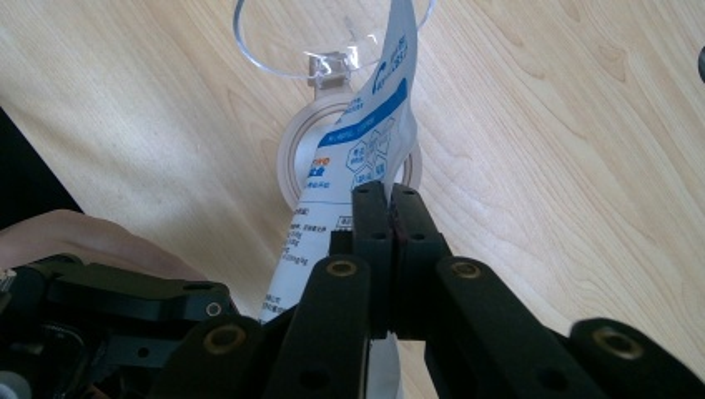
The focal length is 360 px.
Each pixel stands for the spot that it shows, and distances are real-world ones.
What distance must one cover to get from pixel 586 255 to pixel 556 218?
42mm

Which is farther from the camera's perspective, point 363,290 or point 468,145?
point 468,145

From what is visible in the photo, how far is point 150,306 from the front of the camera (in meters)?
0.10

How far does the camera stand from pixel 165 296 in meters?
0.10

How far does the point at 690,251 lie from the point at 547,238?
0.14 meters

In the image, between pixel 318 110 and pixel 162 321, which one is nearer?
pixel 162 321

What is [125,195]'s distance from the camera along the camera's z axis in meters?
0.27

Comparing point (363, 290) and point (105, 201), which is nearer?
point (363, 290)

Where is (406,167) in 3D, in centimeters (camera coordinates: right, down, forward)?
(3.0, -1.8, 19.9)

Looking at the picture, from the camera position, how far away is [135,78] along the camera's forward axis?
0.885ft

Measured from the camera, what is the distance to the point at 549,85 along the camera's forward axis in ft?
1.01

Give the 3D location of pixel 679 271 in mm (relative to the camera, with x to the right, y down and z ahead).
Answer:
(292, 65, 320)

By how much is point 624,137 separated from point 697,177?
0.260 feet

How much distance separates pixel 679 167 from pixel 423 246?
36.8 cm

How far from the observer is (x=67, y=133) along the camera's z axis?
0.26 meters

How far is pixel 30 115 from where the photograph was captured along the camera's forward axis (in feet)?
0.86

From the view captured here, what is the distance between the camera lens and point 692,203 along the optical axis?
0.32 meters

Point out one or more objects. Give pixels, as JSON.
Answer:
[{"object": "white-and-blue printed pouch", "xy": [366, 150]}]
